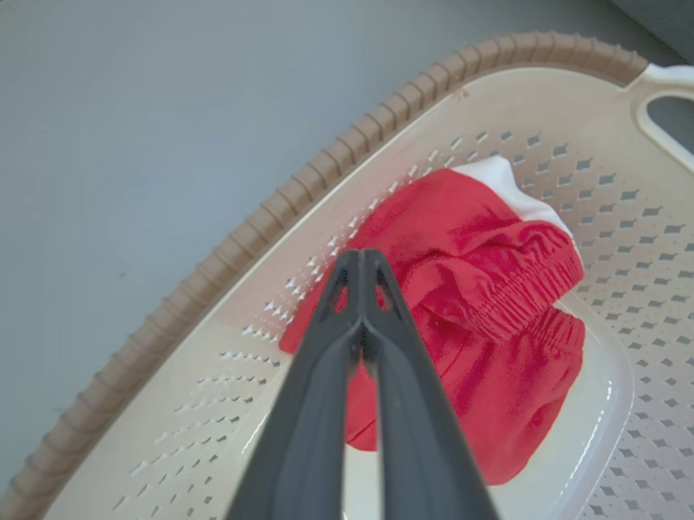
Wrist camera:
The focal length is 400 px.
Operator: What's the length of the vector from the spot at <65, 140> to the wall @ <679, 325>?
A. 22.9 centimeters
B. 40.6 centimeters
Robot: B
Operator: From the camera's point of view, which is nearer: the spot at <445, 138> or the spot at <195, 102>?
A. the spot at <195, 102>
B. the spot at <445, 138>
Robot: B
Operator: What depth would a depth sensor at the camera report for the wall @ <679, 325>?
A. 9.9 centimeters
B. 38.3 centimeters
C. 19.4 centimeters
Robot: C
Operator: If you measured from the camera, how much farther would the spot at <65, 140> be than the spot at <464, 322>?
A. 6.6 centimeters
B. 12.3 centimeters
C. 3.6 centimeters
Robot: B
Operator: How far from the spot at <422, 213> is the spot at <661, 194>?
A. 27.6 centimeters
B. 10.3 centimeters
C. 16.9 centimeters
Robot: B
Operator: How far back from the lens is the spot at <422, 213>?
A. 23.1 centimeters
B. 15.8 centimeters
Robot: B
Operator: depth from camera for the spot at <518, 228>
A. 148.7 centimeters
B. 32.0 centimeters
C. 14.8 centimeters
D. 68.9 centimeters
Robot: C
Operator: Length of the straight line joining the spot at <445, 138> and the spot at <195, 102>?
A. 22.5 centimeters
B. 49.1 centimeters
Robot: A
